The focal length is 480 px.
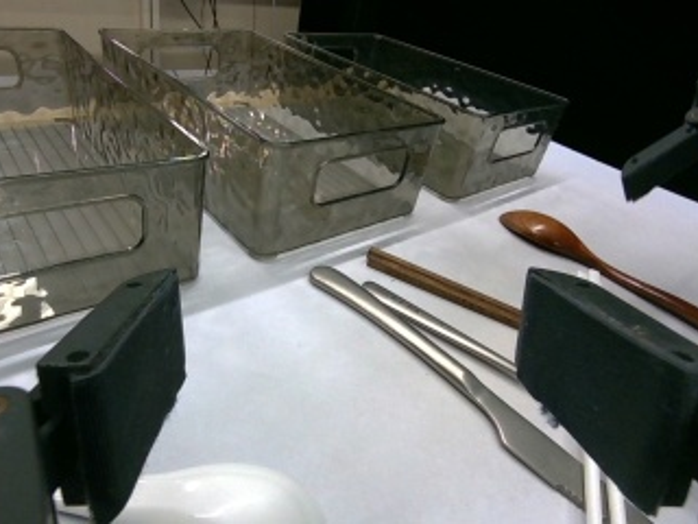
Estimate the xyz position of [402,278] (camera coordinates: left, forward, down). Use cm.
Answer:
(-3.3, 30.4, 1.0)

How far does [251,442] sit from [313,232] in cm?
14.9

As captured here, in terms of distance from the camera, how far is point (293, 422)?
202 millimetres

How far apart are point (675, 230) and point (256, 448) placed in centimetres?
44.2

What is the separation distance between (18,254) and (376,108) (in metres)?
0.271

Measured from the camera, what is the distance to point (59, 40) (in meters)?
0.361

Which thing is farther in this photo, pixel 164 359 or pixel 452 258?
pixel 452 258

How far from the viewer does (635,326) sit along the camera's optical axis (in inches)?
3.13

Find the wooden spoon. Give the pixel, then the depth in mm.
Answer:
(620, 276), 356 mm

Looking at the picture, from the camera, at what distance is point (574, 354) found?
0.288 feet

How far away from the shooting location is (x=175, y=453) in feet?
0.585

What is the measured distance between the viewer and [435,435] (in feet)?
0.700

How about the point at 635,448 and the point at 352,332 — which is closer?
the point at 635,448

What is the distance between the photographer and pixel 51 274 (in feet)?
0.655

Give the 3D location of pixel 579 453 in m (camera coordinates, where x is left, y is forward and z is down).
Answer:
(-0.103, 0.221, 0.086)

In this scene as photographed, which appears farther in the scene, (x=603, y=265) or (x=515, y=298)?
(x=603, y=265)

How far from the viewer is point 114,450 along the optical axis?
6.1 centimetres

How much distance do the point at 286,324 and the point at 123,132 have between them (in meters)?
0.176
